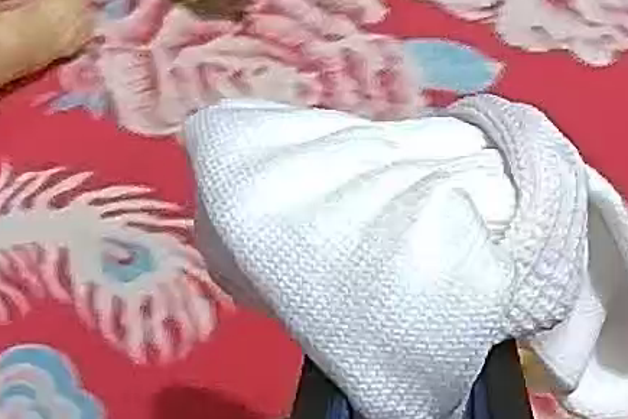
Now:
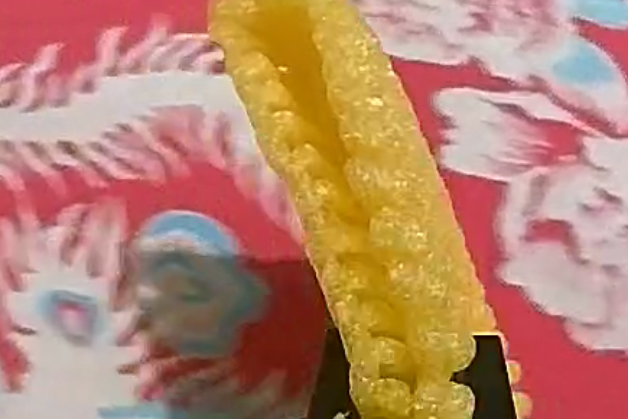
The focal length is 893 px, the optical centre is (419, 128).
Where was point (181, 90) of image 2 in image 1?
[23, 229]
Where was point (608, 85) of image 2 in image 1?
hidden
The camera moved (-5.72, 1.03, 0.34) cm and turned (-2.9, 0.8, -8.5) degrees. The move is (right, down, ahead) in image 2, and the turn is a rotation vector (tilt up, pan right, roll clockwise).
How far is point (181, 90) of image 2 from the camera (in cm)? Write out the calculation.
In image 1: (23, 229)
Lens distortion: too large to triangulate
Depth ≈ 24.1 cm
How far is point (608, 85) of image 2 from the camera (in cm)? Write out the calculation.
In image 1: hidden, so can't triangulate
Depth ≈ 31.2 cm
